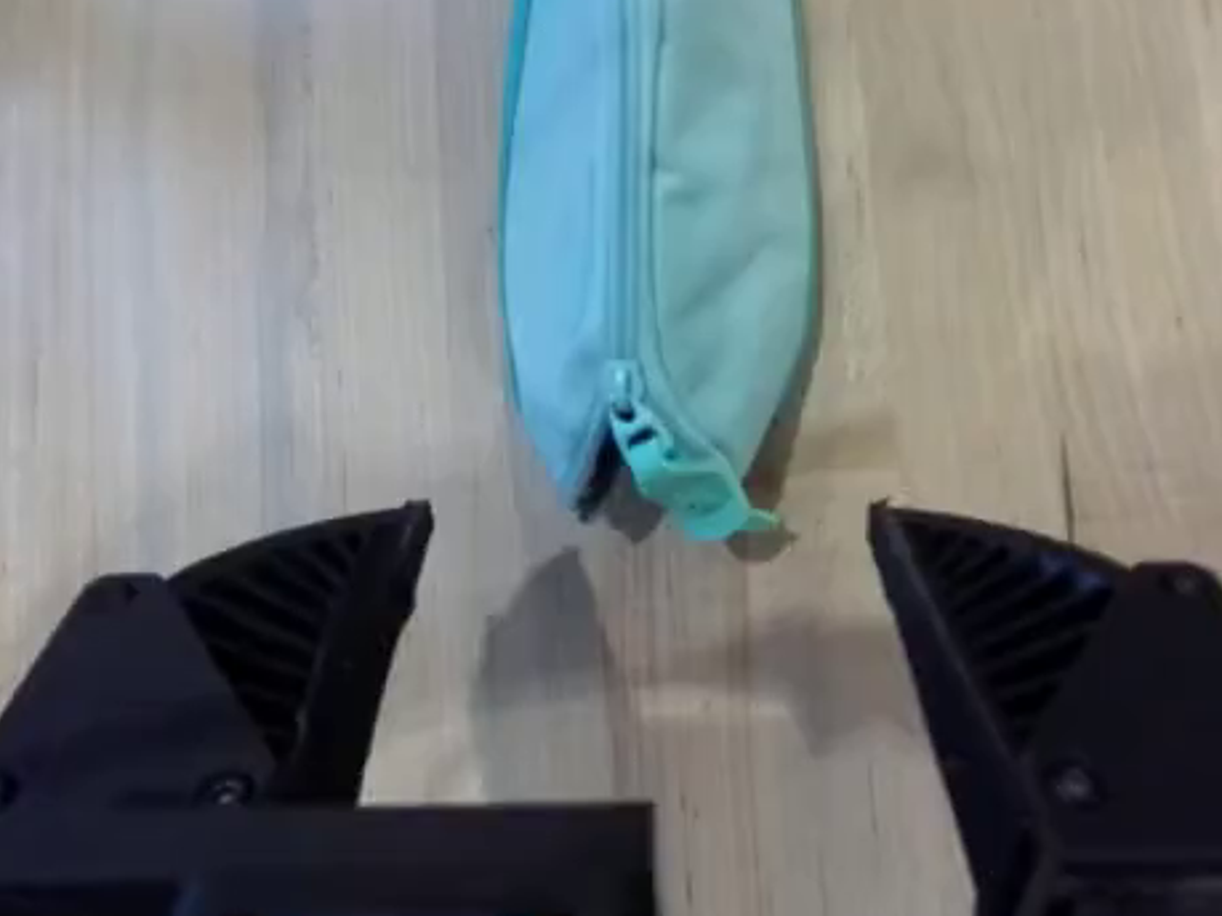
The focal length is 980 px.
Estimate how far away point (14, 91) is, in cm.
36.3
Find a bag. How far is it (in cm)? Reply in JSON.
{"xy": [658, 145], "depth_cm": 21.6}
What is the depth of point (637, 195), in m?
0.215
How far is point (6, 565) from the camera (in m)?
0.343
